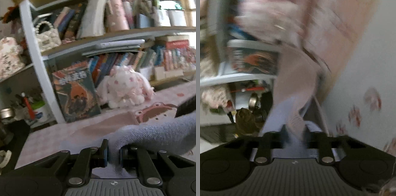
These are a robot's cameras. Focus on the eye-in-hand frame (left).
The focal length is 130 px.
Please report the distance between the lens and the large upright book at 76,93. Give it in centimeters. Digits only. 56.3
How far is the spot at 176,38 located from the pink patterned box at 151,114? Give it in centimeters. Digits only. 54.2
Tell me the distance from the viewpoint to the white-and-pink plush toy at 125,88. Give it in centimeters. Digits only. 53.5
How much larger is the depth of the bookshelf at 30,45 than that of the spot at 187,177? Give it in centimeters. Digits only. 44.1
